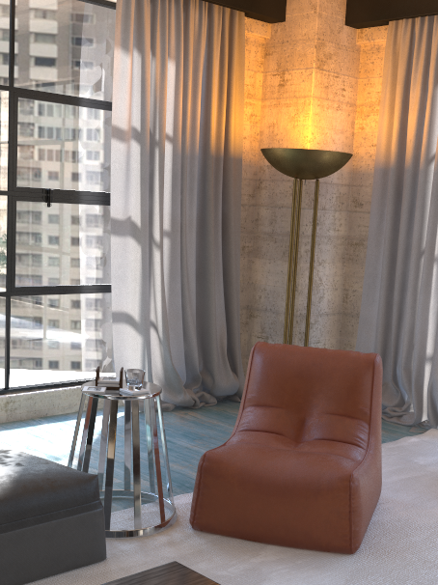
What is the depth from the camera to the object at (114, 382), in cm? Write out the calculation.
Edge pixels: (87, 382), (151, 387)
True size across the line of sight: about 28.2 cm
Apparent size = sqrt((151 - 87)^2 + (387 - 382)^2) = 64 px
Focal length: about 860 px
Depth = focal length * true size / apparent size = 860 * 28.2 / 64 = 378.9 cm
